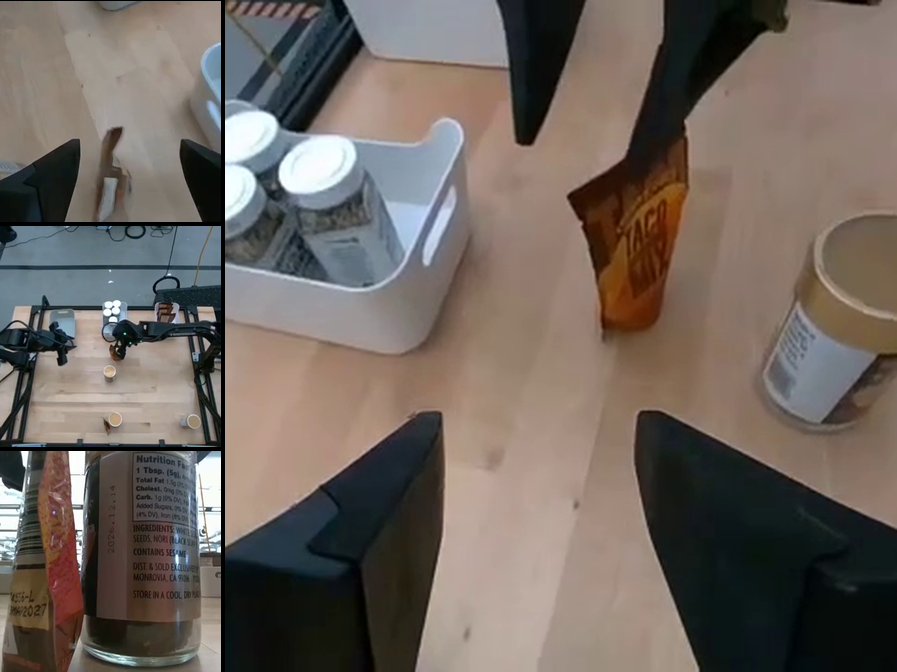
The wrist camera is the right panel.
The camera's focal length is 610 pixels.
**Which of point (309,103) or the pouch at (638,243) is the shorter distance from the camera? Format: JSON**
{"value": "pouch at (638,243)"}

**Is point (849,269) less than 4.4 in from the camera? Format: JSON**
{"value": false}

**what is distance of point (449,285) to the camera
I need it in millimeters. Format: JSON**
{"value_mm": 403}

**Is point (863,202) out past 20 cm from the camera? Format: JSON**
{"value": true}

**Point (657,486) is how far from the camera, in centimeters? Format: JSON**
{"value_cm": 9.7}

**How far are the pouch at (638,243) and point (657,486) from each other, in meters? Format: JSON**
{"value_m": 0.236}

